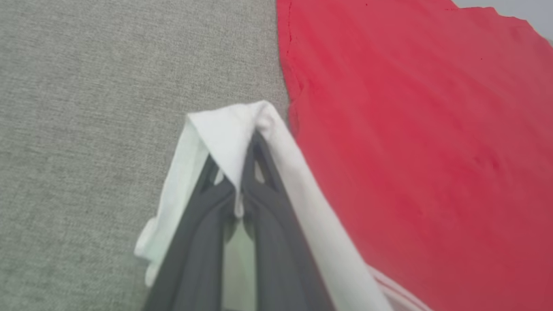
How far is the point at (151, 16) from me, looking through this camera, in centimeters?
20.6
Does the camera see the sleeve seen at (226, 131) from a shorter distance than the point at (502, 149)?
Yes.
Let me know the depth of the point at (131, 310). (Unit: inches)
4.9
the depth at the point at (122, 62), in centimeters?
17.9
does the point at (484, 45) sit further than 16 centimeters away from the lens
Yes.
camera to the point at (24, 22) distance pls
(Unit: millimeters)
172
